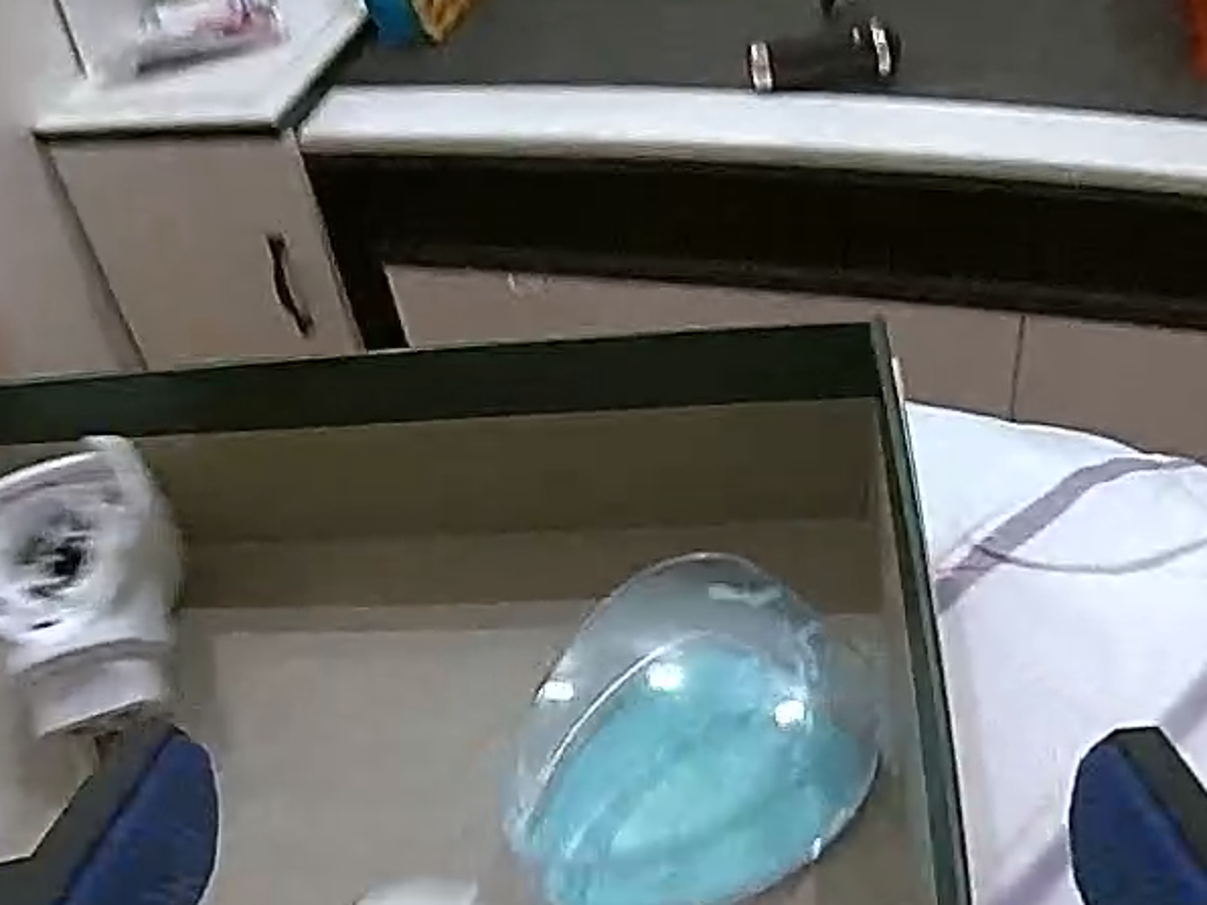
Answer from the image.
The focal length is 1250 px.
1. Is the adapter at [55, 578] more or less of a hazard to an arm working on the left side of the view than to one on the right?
more
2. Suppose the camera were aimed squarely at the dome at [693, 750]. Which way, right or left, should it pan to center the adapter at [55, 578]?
left
